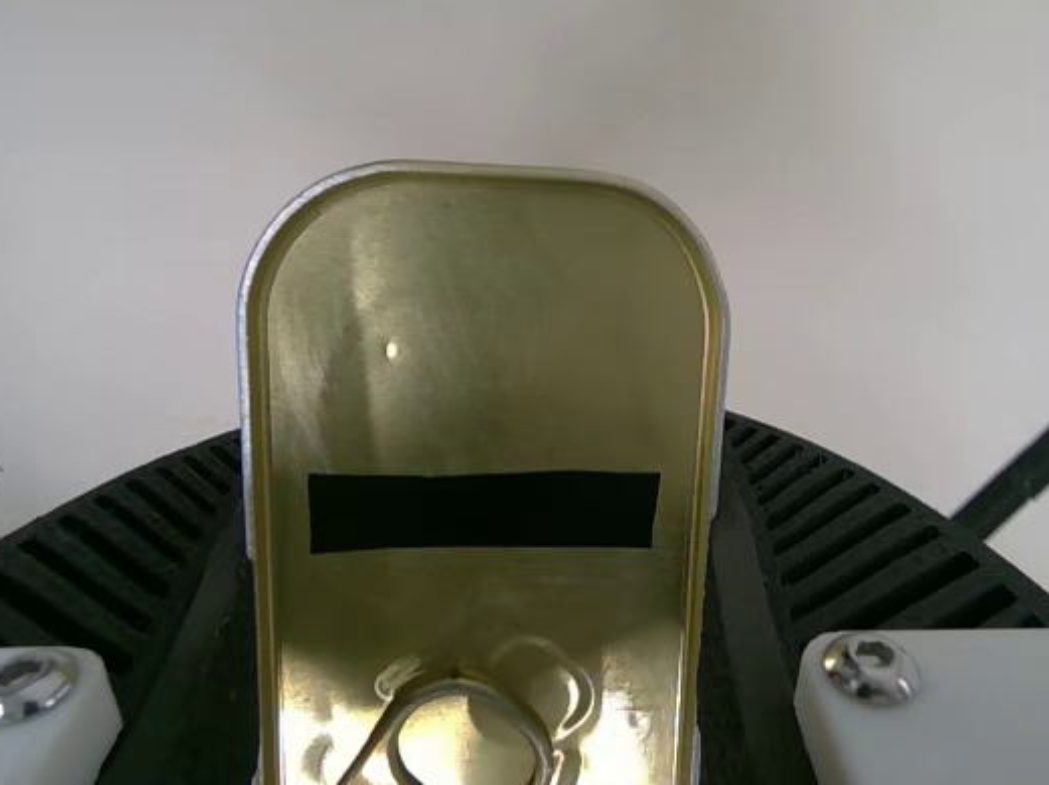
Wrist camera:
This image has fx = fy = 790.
Question: The short black strip — how long is it?
Answer: 1.6 inches

Question: Range to the short black strip?
Answer: 3.7 inches

